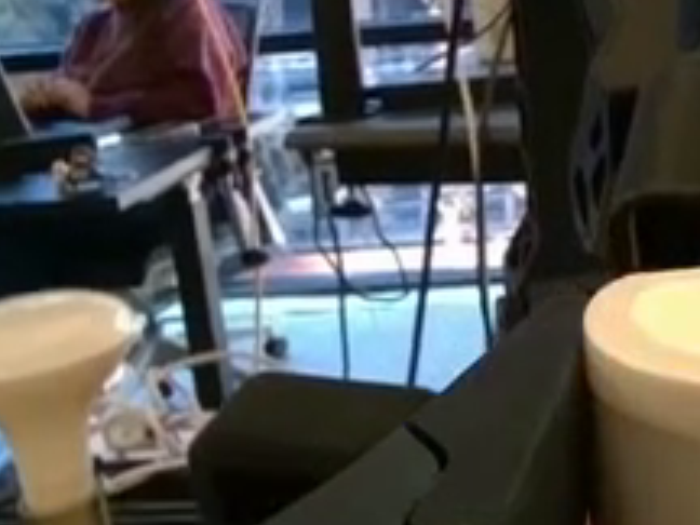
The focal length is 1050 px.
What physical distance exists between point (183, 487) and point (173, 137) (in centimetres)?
162.6

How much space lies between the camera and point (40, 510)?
577 mm

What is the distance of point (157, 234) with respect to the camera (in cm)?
223.9

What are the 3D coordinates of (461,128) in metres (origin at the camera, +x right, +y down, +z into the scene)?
(0.109, -0.132, 1.027)

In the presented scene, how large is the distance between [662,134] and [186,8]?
2332mm

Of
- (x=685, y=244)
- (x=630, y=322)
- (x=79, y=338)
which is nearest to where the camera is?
(x=630, y=322)

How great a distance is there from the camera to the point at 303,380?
197mm

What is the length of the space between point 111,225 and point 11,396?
1716 millimetres

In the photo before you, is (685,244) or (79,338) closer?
(685,244)

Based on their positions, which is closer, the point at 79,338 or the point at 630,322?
the point at 630,322

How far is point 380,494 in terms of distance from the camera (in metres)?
0.07

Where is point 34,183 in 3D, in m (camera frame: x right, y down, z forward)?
(-0.529, -0.146, 2.009)

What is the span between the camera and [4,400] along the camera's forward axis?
21.17 inches

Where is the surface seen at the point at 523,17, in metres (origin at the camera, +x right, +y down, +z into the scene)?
(0.083, -0.119, 0.499)

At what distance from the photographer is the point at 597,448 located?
89 mm

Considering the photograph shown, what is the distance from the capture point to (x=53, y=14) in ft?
11.65

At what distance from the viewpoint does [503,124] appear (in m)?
0.99

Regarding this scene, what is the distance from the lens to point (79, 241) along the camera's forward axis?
2.24 metres

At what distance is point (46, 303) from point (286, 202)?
6.535ft

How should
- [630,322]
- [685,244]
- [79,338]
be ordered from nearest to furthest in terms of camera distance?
[630,322], [685,244], [79,338]

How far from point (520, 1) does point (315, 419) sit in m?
0.36

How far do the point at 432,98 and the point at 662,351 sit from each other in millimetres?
1057
